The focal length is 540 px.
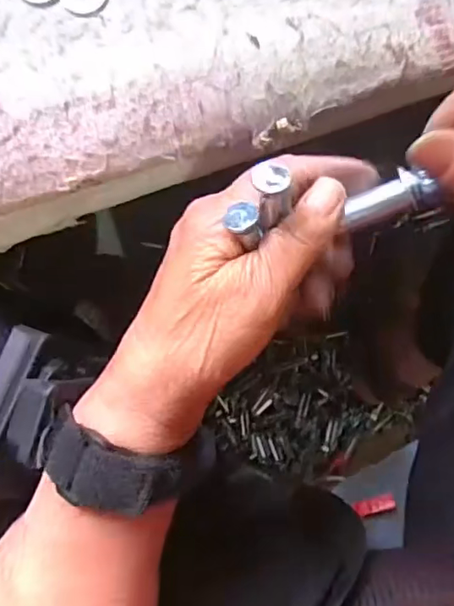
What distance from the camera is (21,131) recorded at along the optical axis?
0.231 meters

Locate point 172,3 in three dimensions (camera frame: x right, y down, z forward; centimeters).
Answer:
(-2.6, -13.9, 24.3)

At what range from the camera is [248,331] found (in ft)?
0.634

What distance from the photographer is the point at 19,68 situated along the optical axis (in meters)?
0.237

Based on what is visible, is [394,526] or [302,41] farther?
[394,526]

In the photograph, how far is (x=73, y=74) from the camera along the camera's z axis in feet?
0.771

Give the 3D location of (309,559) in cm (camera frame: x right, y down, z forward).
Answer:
(4.9, 15.2, 32.4)

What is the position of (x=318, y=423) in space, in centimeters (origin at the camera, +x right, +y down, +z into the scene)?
(11.4, 14.9, 67.4)

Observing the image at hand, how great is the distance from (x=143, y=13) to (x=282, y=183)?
12.5 cm

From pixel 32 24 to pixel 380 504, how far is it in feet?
1.238

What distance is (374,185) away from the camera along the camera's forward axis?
0.221 meters

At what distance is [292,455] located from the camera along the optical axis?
26.92 inches

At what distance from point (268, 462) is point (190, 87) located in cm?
55.2

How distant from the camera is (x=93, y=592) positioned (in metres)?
0.212

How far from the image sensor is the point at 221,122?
239 mm

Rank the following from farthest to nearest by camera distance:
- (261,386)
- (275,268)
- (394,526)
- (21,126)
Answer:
(261,386), (394,526), (21,126), (275,268)

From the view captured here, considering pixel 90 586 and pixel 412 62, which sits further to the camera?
pixel 412 62

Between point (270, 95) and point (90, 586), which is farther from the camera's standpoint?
point (270, 95)

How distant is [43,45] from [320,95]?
128 millimetres

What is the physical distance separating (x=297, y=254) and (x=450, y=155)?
0.063 meters

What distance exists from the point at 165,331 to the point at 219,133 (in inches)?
3.91

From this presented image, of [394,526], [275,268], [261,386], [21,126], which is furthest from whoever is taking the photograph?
[261,386]

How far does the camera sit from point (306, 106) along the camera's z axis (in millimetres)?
241
